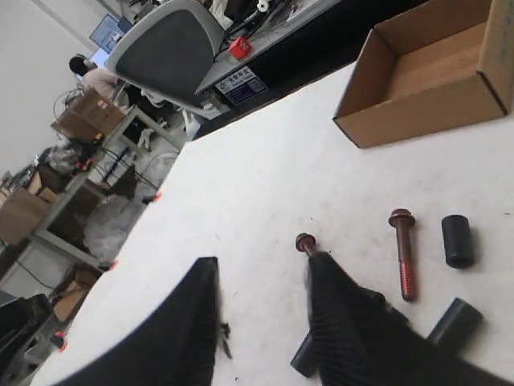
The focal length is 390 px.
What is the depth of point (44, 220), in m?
2.206
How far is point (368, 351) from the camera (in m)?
0.069
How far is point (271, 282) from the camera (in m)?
0.431
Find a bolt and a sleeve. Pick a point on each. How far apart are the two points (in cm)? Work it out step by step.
Bolt: at (402, 253), depth ≈ 31.5 cm
Sleeve: at (457, 240), depth ≈ 28.1 cm
Difference in the image plane ≈ 3.0 cm
Depth difference = 31.5 - 28.1 = 3.4 cm
Distance = √(difference in the image plane² + depth difference²) = √(3.0² + 3.4²) = 4.5 cm
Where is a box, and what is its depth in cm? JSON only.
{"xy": [418, 104], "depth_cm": 37.4}
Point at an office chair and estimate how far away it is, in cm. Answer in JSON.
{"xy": [165, 48], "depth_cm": 116.7}
